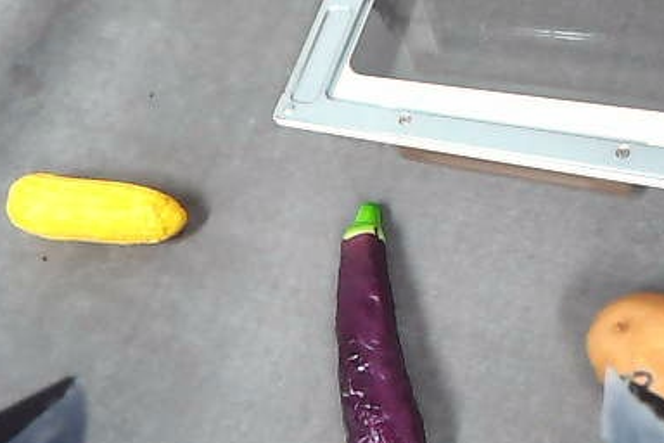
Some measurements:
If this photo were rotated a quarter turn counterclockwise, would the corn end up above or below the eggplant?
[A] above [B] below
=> B
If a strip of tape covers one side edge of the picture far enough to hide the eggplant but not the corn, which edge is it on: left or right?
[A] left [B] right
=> B
